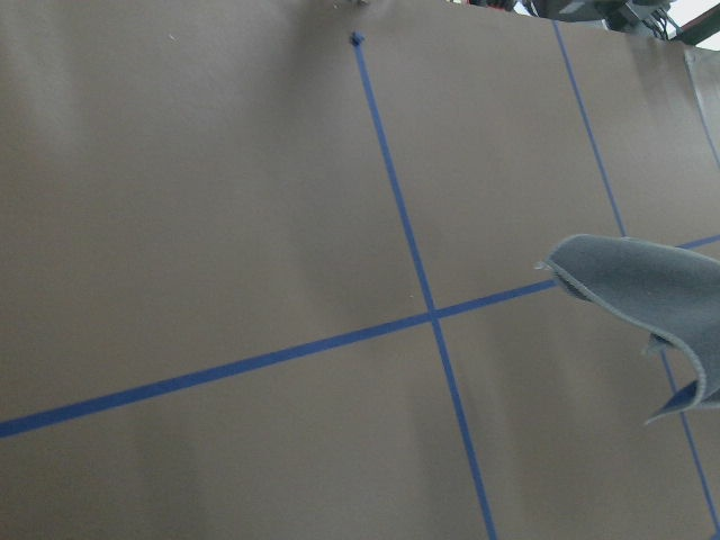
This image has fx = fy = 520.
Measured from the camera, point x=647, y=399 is 0.706 m away.
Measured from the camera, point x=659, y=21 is 1.138 m away.
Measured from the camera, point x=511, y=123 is 0.699 m away.
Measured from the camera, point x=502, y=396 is 0.572 m away.
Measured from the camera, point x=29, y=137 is 0.391 m away.
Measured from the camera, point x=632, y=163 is 0.838 m away.
